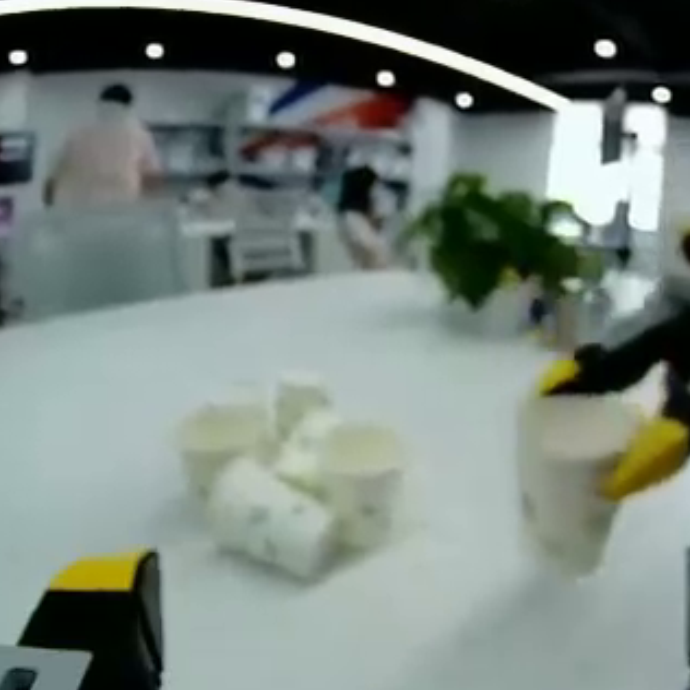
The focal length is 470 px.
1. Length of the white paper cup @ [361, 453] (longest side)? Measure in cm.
9.6 centimetres.
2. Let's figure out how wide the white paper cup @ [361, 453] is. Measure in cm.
5.5 centimetres.
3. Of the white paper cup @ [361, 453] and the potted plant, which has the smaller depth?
The white paper cup.
